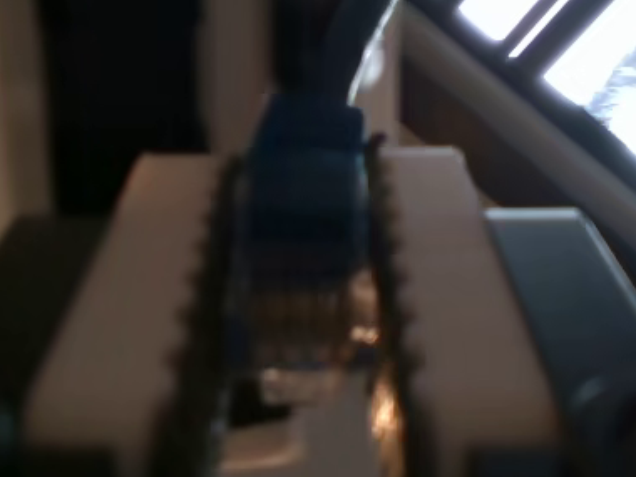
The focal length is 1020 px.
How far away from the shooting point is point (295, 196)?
119 mm

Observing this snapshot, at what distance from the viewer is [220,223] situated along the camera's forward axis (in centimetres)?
11.2

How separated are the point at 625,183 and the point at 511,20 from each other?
0.460 metres

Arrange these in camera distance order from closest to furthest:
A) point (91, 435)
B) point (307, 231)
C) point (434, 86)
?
1. point (91, 435)
2. point (307, 231)
3. point (434, 86)

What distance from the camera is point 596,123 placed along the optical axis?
241.1cm

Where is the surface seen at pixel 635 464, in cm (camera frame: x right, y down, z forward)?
(2.1, 1.5, 6.9)

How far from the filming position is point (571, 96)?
242.8 cm

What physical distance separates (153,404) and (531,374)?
30mm

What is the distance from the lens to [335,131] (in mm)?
138

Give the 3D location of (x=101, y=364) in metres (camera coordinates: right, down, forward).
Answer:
(-0.018, 0.010, 0.085)

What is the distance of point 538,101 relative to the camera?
2.419m

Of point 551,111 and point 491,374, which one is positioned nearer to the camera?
point 491,374

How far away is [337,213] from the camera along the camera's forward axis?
116 mm

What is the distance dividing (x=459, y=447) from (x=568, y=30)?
2.424 metres

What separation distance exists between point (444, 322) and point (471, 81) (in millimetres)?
2335

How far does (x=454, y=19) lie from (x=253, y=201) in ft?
7.795

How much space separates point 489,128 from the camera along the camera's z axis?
7.686 feet

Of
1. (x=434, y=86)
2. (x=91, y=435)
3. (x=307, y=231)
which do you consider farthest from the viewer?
(x=434, y=86)

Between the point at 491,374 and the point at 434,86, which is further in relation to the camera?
the point at 434,86

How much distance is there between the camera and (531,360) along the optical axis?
0.276 feet

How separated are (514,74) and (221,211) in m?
2.374

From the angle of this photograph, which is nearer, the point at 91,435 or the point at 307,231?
the point at 91,435

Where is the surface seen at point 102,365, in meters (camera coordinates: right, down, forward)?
(-0.018, 0.010, 0.085)
